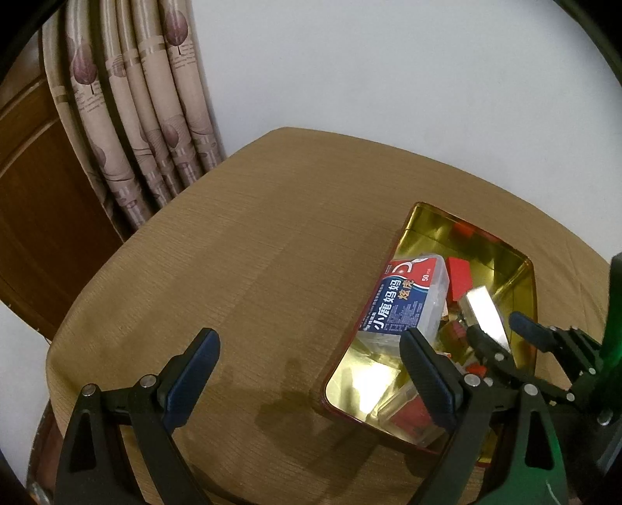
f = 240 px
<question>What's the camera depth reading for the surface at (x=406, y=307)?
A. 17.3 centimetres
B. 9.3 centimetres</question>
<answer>A</answer>
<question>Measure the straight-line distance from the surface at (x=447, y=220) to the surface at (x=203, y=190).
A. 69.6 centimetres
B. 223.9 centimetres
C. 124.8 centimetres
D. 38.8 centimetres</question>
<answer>D</answer>
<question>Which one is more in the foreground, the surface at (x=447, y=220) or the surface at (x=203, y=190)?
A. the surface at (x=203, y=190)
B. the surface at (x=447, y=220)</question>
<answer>B</answer>
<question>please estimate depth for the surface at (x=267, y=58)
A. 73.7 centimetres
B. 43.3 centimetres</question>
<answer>B</answer>
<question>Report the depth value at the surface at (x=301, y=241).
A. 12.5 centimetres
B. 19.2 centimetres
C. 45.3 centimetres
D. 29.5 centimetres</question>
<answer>D</answer>
